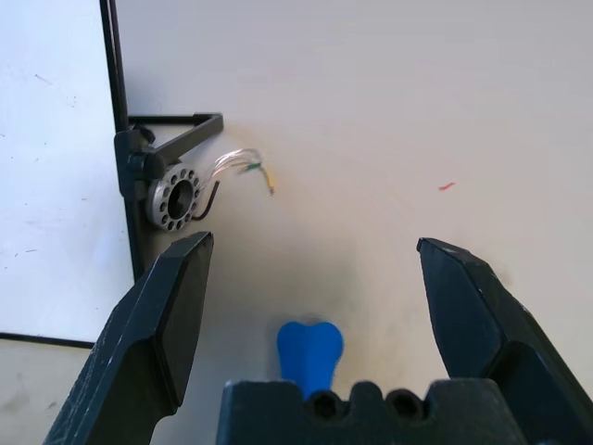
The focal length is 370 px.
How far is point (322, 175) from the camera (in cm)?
21.7
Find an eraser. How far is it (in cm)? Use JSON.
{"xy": [309, 357], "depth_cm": 17.1}
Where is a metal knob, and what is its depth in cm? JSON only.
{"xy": [177, 196], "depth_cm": 20.1}
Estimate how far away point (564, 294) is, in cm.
17.1
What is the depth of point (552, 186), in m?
0.191
